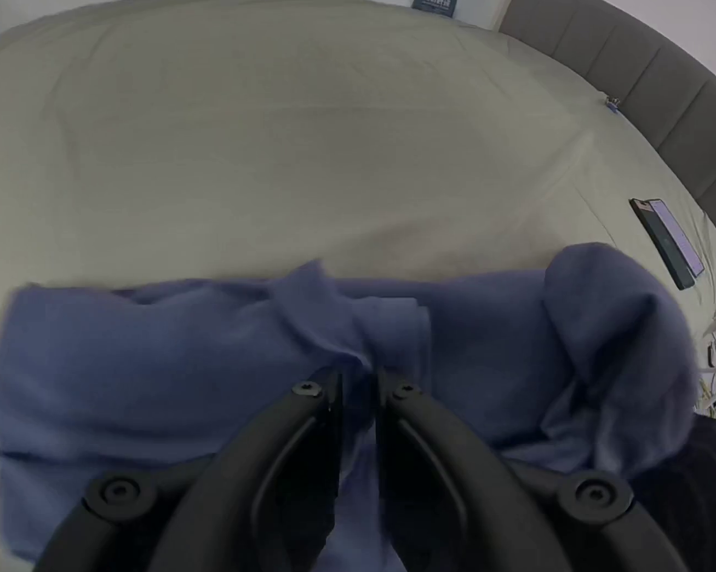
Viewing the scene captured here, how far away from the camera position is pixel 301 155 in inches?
8.63

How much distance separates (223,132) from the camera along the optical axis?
212 millimetres

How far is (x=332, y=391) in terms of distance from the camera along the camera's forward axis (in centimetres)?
9.4

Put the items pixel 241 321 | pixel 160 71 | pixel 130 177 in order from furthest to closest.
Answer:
pixel 160 71
pixel 130 177
pixel 241 321

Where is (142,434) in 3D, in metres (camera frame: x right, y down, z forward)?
(-0.094, 0.070, 0.108)

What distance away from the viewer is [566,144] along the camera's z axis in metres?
0.368

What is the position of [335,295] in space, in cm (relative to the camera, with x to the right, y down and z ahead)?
(-1.0, 0.4, 13.8)

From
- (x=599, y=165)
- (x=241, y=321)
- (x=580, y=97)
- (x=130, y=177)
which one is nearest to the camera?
(x=241, y=321)

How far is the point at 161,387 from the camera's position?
4.39 inches

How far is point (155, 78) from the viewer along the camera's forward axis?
231 mm

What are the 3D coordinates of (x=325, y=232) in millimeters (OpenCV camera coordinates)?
(-20, -33, 191)

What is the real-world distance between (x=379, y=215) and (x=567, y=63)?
976 mm

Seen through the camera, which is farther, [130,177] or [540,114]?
[540,114]

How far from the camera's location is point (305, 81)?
276mm

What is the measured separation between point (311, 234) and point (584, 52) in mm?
1011

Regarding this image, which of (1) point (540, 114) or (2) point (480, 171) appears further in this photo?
(1) point (540, 114)

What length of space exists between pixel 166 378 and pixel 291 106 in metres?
0.246

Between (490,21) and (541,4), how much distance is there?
0.955 feet

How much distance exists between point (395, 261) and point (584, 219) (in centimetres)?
25.1

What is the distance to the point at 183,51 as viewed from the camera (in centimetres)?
26.9

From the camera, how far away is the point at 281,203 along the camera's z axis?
193 millimetres

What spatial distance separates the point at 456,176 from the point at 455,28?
2.355 ft
